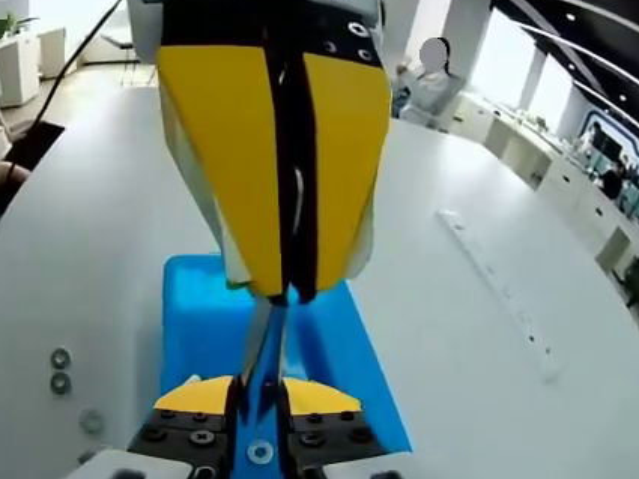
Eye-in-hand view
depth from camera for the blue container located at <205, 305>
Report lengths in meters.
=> 0.217 m
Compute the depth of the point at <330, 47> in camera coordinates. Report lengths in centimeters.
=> 6.2 cm
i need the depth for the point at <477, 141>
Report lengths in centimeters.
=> 274.2 cm
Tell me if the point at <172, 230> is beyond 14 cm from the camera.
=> Yes
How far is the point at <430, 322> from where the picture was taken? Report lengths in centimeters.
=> 29.0 cm
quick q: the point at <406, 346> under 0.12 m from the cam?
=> No
